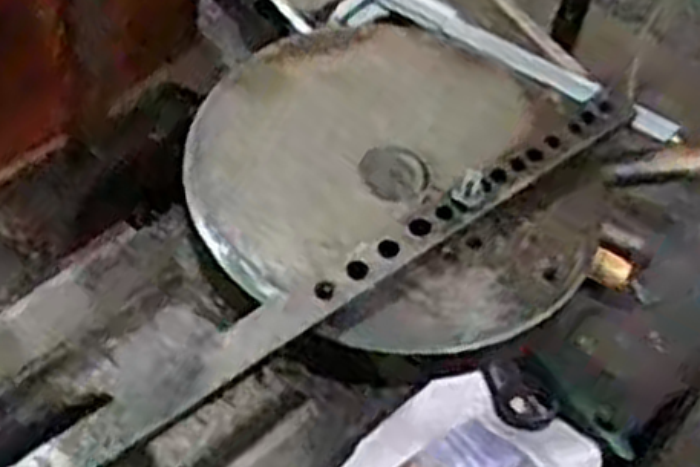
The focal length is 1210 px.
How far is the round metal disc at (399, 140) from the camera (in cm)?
55.1
